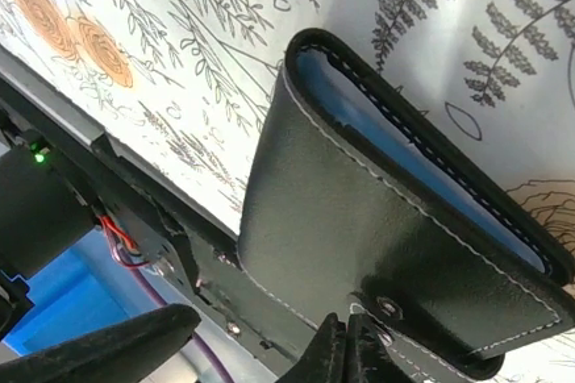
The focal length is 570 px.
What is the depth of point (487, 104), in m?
0.10
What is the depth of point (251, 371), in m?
0.43
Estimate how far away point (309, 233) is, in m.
0.14
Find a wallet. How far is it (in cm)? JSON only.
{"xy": [386, 236], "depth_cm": 12.1}
